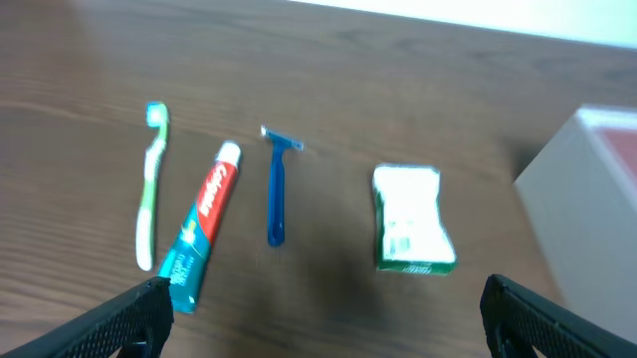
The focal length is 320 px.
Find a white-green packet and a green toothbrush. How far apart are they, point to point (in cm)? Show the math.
White-green packet: pixel (414, 250), depth: about 23.2 cm
Green toothbrush: pixel (157, 115), depth: about 32.9 cm
Offset across the image: about 26.1 cm
Depth offset = 32.9 - 23.2 = 9.7 cm
Total distance = sqrt(offset across the image^2 + depth offset^2) = sqrt(26.1^2 + 9.7^2) = 27.8 cm
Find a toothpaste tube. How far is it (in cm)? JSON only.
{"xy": [184, 265], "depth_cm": 22.8}
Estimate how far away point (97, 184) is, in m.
0.279
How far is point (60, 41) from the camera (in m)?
0.416
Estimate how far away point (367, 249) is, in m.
0.262
